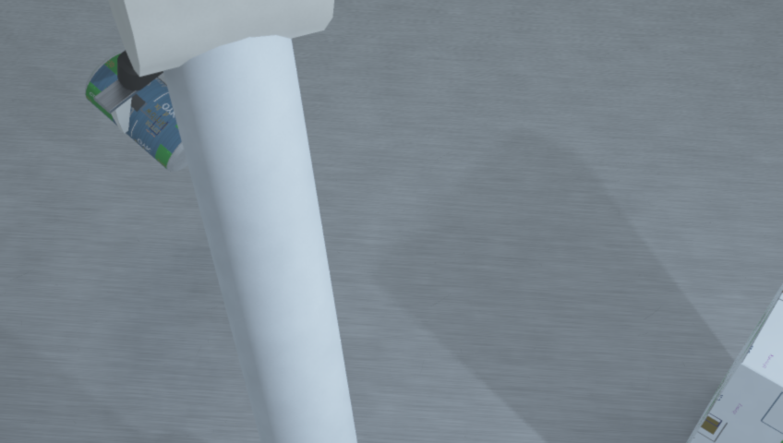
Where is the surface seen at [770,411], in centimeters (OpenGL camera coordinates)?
(25.4, -12.7, -54.7)

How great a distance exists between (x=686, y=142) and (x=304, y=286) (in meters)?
0.814

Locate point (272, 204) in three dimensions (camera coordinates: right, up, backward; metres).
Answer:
(-0.056, 0.008, -0.389)

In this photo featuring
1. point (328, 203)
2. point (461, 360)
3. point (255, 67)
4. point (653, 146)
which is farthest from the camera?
point (653, 146)

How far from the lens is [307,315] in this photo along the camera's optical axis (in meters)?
0.432

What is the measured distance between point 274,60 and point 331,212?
63.7 cm

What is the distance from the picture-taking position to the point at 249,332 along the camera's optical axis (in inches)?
17.14

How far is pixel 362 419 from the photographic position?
0.806 meters

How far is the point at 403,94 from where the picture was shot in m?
1.145

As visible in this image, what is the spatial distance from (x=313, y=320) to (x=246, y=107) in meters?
0.132

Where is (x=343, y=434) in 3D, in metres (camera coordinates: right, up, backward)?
(-0.029, -0.129, -0.495)

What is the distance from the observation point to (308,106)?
3.683 ft

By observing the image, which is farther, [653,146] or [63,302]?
[653,146]

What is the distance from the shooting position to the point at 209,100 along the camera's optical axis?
35.5cm

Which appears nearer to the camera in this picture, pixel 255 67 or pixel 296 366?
pixel 255 67

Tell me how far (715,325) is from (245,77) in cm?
70.6

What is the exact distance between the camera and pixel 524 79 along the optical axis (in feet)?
3.856

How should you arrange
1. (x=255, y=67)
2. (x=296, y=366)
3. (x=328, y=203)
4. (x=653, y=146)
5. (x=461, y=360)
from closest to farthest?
(x=255, y=67)
(x=296, y=366)
(x=461, y=360)
(x=328, y=203)
(x=653, y=146)

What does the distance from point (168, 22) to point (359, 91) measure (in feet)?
2.746

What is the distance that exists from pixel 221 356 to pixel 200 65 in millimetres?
553

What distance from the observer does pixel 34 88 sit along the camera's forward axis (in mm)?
1134

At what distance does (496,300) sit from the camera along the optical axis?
908mm
